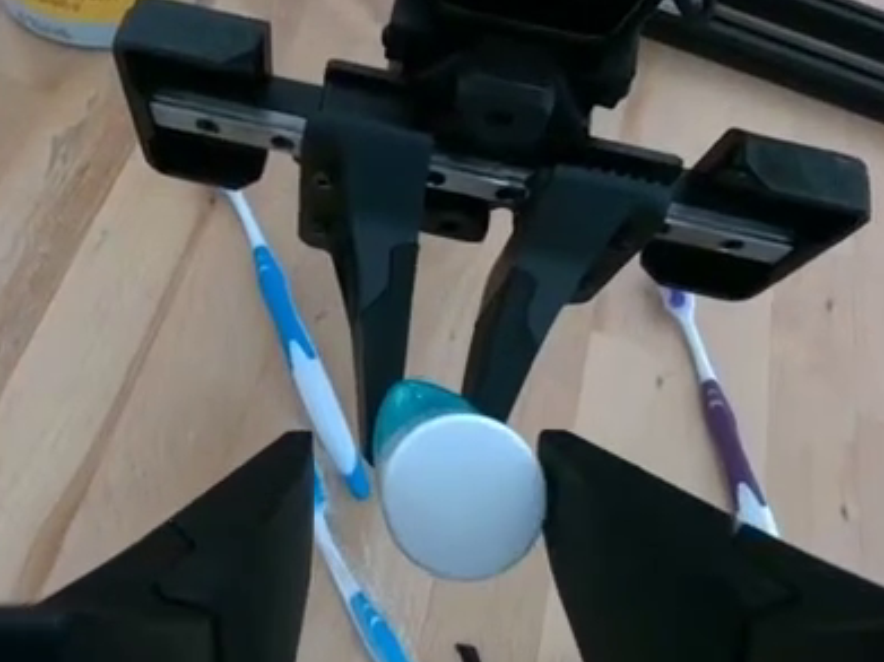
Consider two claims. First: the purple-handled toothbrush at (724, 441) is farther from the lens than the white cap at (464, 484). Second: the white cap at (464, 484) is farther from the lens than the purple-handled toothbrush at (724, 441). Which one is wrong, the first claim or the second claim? the second claim
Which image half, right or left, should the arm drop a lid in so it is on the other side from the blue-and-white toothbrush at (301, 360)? right
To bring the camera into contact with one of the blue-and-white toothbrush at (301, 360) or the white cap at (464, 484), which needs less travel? the white cap
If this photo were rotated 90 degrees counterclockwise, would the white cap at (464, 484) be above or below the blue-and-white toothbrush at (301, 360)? above
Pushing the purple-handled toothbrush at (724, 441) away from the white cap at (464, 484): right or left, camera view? right
